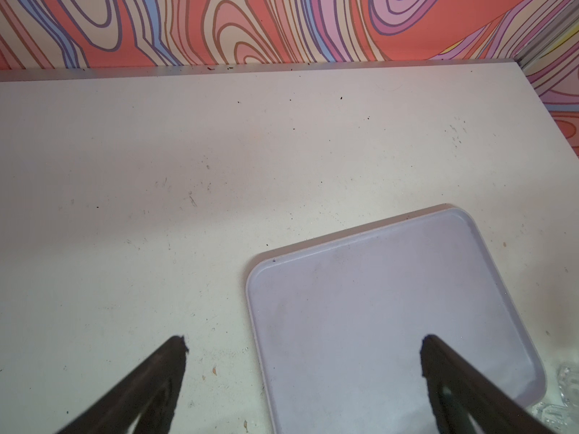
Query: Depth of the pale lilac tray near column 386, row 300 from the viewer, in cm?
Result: 33.3 cm
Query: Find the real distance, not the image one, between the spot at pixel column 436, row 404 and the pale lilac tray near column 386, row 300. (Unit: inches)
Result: 10.6 in
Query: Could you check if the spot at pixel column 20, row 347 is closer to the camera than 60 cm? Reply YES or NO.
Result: YES
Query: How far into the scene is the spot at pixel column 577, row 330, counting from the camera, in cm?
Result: 36.9 cm
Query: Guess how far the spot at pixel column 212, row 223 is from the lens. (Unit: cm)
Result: 33.2 cm
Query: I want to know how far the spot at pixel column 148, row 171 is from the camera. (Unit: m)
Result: 0.341 m
